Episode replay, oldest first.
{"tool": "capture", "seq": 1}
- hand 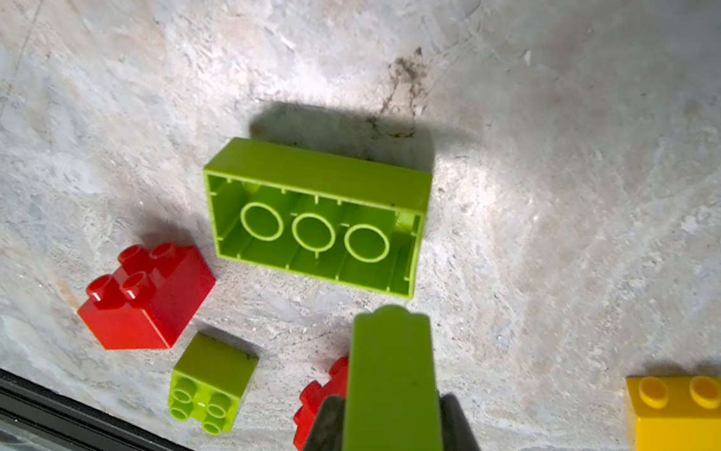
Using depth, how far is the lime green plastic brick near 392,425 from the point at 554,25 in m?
0.093
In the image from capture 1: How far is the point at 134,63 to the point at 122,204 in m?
0.060
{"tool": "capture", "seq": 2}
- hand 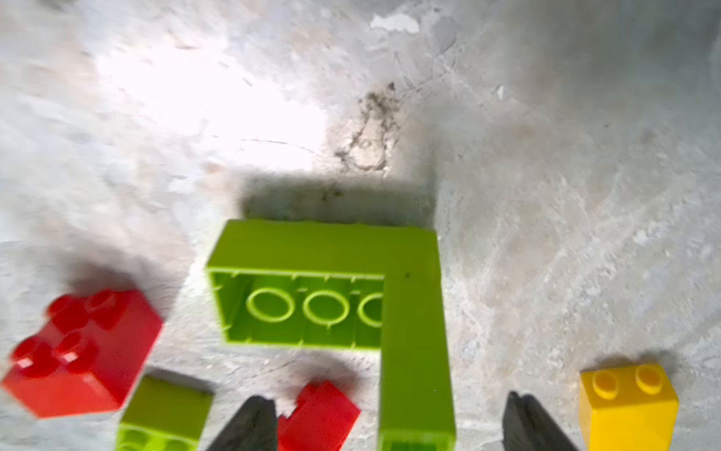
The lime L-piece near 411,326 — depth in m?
0.104
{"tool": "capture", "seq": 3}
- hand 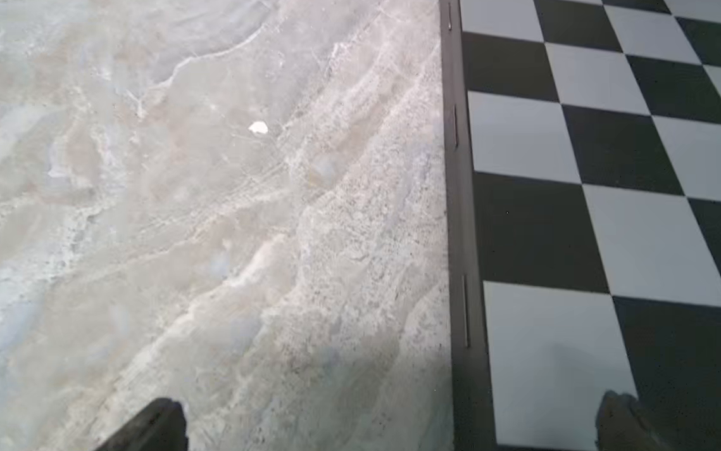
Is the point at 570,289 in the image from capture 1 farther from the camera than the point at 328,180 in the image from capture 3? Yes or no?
no
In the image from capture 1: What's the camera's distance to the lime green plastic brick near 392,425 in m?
0.076
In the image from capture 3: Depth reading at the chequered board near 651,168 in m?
0.152
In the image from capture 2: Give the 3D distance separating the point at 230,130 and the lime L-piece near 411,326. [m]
0.069
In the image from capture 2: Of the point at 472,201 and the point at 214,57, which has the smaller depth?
point at 214,57
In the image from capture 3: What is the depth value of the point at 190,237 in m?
0.170
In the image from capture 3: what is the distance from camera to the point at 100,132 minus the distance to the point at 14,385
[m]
0.049
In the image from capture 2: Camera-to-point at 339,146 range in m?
0.120
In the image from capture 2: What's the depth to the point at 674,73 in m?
0.102
